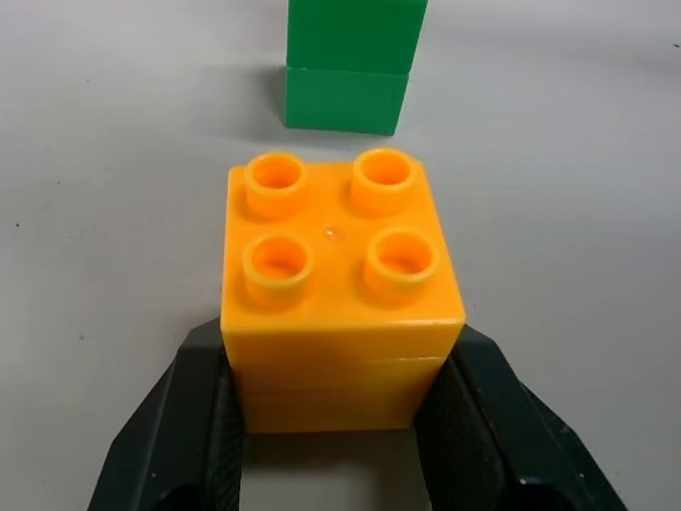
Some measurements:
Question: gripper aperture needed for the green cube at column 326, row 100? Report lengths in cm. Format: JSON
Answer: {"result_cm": 1.5}

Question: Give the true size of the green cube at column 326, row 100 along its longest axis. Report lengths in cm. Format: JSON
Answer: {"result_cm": 3.0}

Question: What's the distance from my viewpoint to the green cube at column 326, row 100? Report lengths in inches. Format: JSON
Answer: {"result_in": 5.1}

